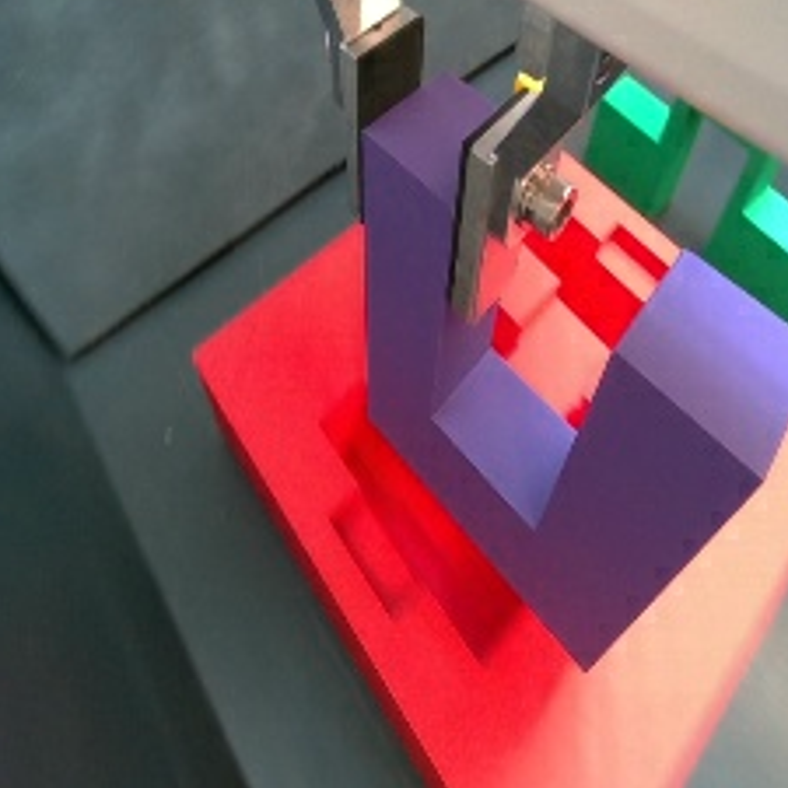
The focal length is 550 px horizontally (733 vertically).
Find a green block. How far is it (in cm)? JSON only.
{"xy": [642, 145], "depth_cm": 36.4}
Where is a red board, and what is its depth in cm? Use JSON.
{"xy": [478, 695], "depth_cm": 19.8}
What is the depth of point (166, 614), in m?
0.26
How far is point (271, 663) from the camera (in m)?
0.25
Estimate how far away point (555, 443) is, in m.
0.18
